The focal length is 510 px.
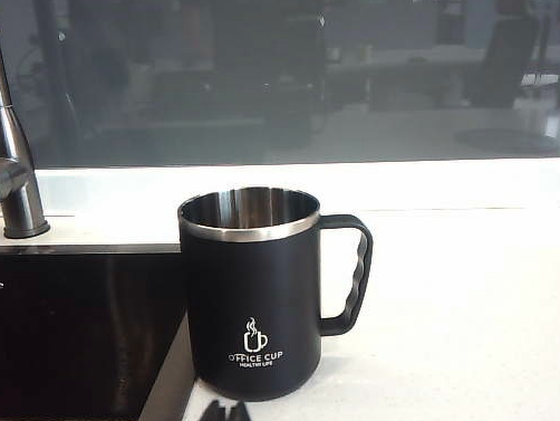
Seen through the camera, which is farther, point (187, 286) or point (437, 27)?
point (437, 27)

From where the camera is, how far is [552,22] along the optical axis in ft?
1.864

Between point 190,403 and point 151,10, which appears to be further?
point 151,10

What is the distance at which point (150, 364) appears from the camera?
52.9 centimetres

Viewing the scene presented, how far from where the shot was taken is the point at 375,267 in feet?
1.529

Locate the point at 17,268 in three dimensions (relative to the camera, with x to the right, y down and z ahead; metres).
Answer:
(-0.260, 0.058, 0.502)

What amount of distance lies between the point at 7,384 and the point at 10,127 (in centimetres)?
27.5

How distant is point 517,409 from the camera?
0.282m

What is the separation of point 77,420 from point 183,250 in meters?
0.378

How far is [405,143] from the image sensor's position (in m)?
0.616

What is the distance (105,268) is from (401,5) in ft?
1.384

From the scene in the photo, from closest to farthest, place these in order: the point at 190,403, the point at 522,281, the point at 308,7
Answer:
the point at 190,403, the point at 522,281, the point at 308,7

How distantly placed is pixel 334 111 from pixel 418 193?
0.466 ft

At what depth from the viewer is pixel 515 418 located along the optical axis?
10.84 inches

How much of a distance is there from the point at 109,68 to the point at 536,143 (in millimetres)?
511

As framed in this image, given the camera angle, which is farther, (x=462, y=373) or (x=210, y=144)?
(x=210, y=144)

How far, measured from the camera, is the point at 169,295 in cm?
50.5

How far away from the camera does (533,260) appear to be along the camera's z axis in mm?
466

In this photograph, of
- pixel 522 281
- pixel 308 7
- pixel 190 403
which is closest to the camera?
pixel 190 403

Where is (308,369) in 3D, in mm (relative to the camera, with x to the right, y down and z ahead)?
(17, 95, 302)

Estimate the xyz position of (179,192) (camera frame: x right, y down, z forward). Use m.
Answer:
(-0.125, -0.022, 0.625)

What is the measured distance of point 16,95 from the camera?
614 millimetres

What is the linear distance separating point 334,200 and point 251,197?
0.985 ft
